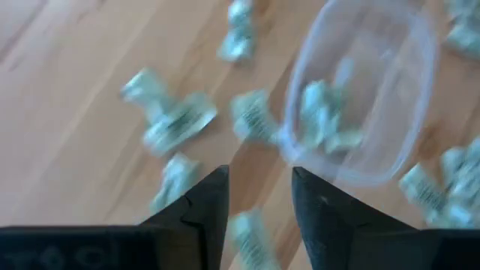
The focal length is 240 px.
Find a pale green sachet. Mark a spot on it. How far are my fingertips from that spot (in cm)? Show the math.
Where the fingertips would meet: at (264, 179), depth ≈ 11.0 cm
Pale green sachet: at (247, 232), depth ≈ 20.7 cm
Forward = object depth − fingertip depth = 20.7 − 11.0 = 9.7 cm
Right of the fingertips ≈ -0.5 cm
Down from the fingertips ≈ 6.2 cm
Total distance = √(forward² + right² + down²) = √(9.7² + (-0.5)² + 6.2²) = 11.5 cm
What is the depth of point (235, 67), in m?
0.225
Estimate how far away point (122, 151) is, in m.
0.211
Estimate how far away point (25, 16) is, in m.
0.221
